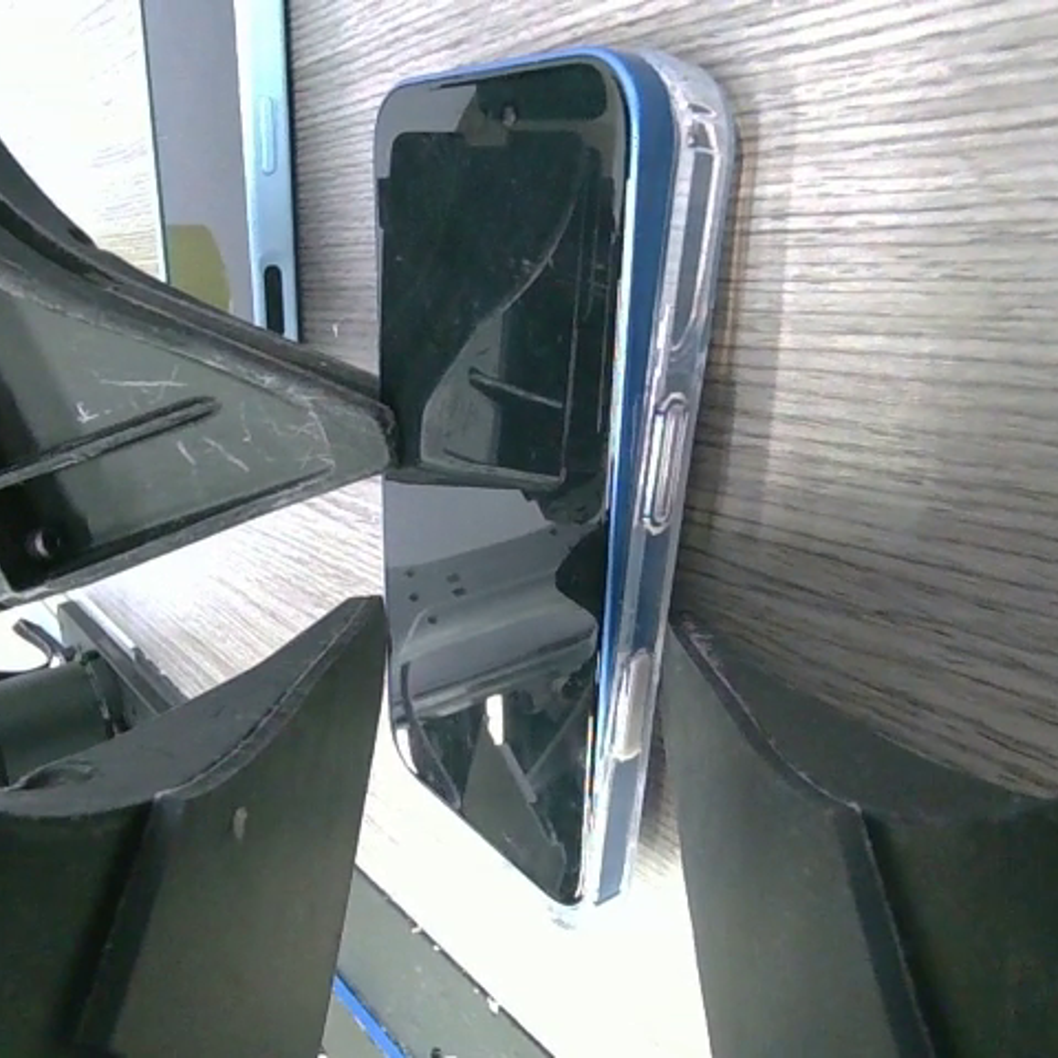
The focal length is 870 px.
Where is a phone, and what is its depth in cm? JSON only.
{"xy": [556, 186], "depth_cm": 12.4}
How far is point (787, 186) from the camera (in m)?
0.119
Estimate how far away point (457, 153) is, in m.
0.140
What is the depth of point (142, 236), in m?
0.320
